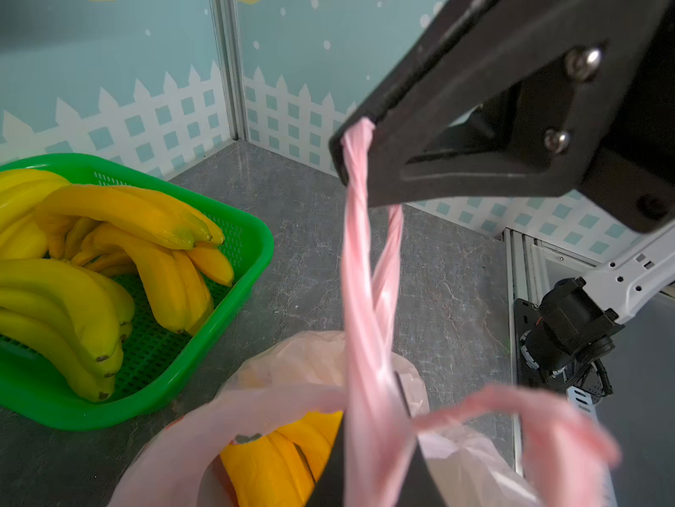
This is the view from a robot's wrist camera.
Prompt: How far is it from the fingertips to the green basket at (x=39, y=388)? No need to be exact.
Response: 13in

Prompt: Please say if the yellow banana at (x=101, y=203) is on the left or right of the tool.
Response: Left

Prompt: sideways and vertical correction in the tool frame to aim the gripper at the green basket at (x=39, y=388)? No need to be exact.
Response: Left 12in, then down 5in

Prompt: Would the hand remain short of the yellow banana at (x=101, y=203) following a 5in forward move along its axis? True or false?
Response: True

